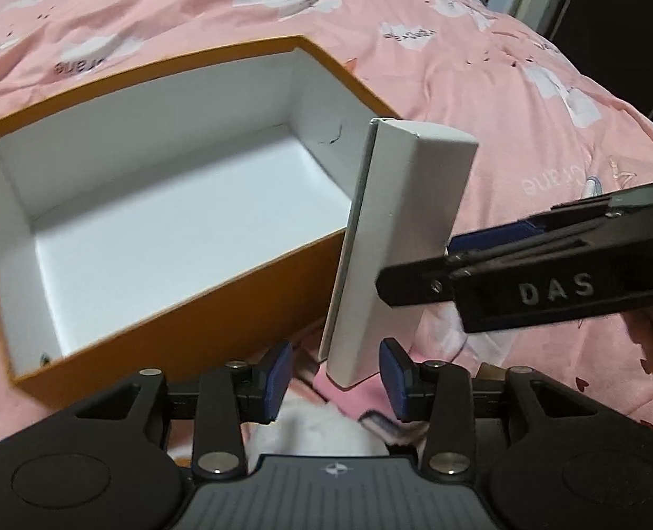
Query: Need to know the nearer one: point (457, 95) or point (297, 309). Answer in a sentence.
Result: When point (457, 95) and point (297, 309) are compared by distance to the camera, the closer is point (297, 309).
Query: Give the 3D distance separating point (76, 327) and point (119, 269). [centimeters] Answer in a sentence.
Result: Taking depth into account, point (76, 327) and point (119, 269) are 6.1 cm apart.
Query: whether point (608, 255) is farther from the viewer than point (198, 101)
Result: No.
